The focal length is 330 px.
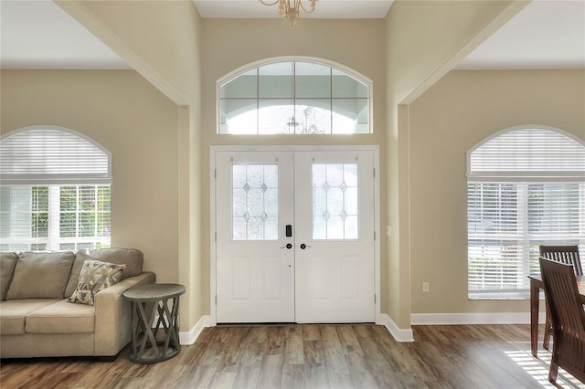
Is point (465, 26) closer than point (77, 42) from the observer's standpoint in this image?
Yes

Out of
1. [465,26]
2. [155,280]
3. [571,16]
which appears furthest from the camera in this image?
[155,280]

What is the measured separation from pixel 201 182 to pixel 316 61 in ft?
6.79

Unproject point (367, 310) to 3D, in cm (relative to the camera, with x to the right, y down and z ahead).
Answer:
(92, 141, 407)

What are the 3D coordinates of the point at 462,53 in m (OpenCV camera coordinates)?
(1.23, -1.02, 2.40)

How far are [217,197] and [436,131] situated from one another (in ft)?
9.36

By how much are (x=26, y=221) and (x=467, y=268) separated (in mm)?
5550

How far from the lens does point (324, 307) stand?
4.07 m

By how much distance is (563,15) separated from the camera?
314cm

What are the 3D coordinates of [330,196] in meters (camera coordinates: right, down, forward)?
(0.47, 0.03, 4.12)

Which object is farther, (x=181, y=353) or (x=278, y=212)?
(x=278, y=212)

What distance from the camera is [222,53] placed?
13.5ft

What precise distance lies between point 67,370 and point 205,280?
153cm

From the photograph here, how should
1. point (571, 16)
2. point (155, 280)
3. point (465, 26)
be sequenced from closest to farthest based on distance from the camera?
point (465, 26) < point (571, 16) < point (155, 280)

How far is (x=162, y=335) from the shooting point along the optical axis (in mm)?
3768

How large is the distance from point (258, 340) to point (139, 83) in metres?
3.40

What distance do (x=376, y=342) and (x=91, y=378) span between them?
2.69 metres

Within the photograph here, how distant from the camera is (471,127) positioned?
13.7 feet

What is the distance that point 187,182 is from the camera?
360 cm

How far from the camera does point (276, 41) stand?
4.12 m

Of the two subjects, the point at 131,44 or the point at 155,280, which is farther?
the point at 155,280

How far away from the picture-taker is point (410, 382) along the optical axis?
2.76m

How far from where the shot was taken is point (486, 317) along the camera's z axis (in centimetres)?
412
